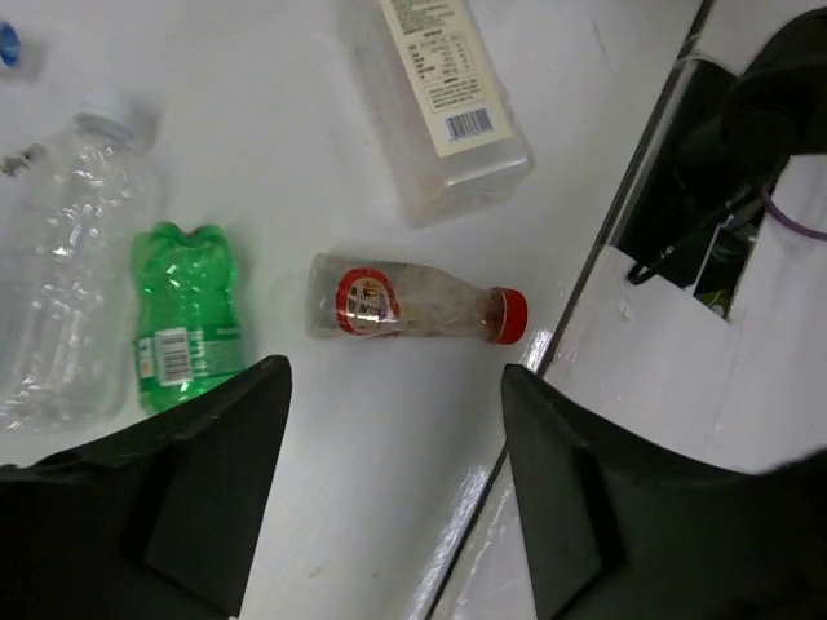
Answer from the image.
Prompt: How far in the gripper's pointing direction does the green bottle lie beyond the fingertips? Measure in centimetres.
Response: 8.5

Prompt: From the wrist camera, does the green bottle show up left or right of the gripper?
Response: left

